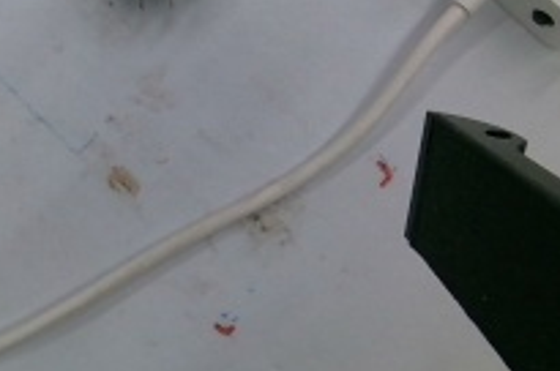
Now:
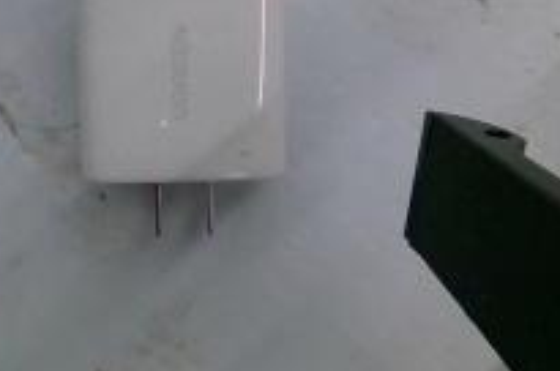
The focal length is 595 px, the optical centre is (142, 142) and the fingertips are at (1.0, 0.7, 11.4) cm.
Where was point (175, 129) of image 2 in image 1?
out of view
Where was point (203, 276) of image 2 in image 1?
[174, 50]
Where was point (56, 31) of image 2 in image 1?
out of view
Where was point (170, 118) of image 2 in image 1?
out of view
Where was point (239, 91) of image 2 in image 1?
out of view
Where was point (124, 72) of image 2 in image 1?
out of view
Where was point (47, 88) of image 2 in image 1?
out of view
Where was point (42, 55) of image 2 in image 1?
out of view
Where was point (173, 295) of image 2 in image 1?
[156, 64]
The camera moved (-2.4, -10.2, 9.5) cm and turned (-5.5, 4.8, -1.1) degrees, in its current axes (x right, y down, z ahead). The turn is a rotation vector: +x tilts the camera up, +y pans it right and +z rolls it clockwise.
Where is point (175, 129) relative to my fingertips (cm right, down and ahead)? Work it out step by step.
In image 1: out of view, so can't triangulate
Depth by eye ≈ 13.3 cm
Right of the camera = (x − centre x) × depth ÷ focal length = (175 − 142) × 13.3 ÷ 595 = 0.7 cm
Down from the camera = (y − centre y) × depth ÷ focal length = (129 − 142) × 13.3 ÷ 595 = -0.3 cm
Offset = (right, down, depth) − fingertips = (0.7, -0.3, 13.3) − (1.0, 0.7, 11.4) = (-0.3, -1.0, 1.9) cm
Would the fingertips close on that exact spot? no
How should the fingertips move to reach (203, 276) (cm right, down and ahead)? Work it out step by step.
In image 1: (174, 50)
Lens distortion: small
Without the rotation = (174, 50) rotated by (5.5, -4.8, 1.1) degrees = (127, -9)
Disparity in y = -9 − 276 = -285 px
Pixels from centre = -9 − 142 = -151 px
Depth = (focal length × move down − pixels from centre × move ahead) ÷ disparity = (595 × (-10.2) − (-151) × 9.5) ÷ (-285) = (-6069 − (-1434.5)) ÷ (-285) = -4634.5 ÷ (-285) = 16.3 cm
Right of the camera = (x − centre x) × depth ÷ focal length = (203 − 142) × 16.3 ÷ 595 = 1.7 cm
Down from the camera = (y − centre y) × depth ÷ focal length = (276 − 142) × 16.3 ÷ 595 = 3.7 cm
Offset = (right, down, depth) − fingertips = (1.7, 3.7, 16.3) − (1.0, 0.7, 11.4) = (0.7, 3.0, 4.9) cm
Would the fingertips close on that exact spot? no
